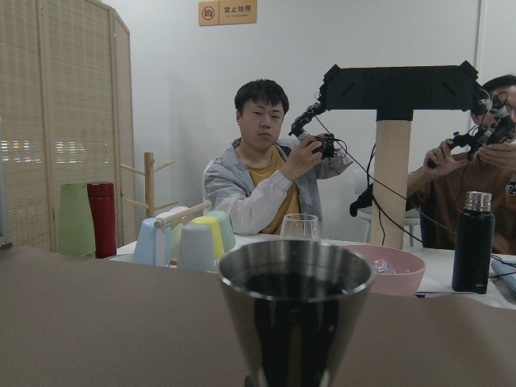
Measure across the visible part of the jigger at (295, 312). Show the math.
Real size ≈ 4.4 cm
Opposite edges: (230, 312), (359, 312)
Apparent size = 359 − 230 = 129 px
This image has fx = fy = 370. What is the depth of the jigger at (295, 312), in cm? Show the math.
Distance from the camera = focal length × real size ÷ apparent size = 370 × 4.4 ÷ 129 = 12.6 cm
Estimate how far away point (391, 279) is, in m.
0.66
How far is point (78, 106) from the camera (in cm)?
162.9
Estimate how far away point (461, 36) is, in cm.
220.6
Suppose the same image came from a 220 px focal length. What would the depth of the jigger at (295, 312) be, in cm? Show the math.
Distance from the camera = focal length × real size ÷ apparent size = 220 × 4.4 ÷ 129 = 7.5 cm
